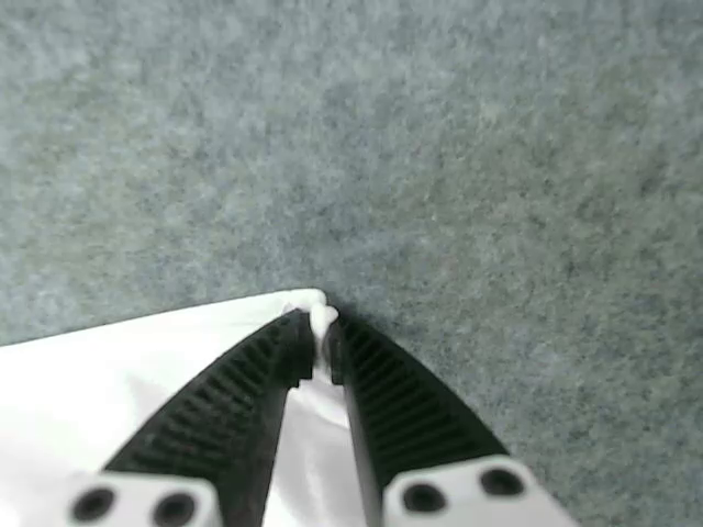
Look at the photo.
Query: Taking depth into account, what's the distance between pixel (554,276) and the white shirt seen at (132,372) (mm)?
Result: Roughly 103 mm
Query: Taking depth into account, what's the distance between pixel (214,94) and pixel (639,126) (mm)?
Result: Roughly 89 mm
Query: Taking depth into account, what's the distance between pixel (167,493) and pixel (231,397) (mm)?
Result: Roughly 24 mm
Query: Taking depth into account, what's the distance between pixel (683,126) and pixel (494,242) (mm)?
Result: Roughly 45 mm
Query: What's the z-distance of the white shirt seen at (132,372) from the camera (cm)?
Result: Roughly 12.1 cm
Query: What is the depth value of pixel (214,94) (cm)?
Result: Roughly 10.3 cm
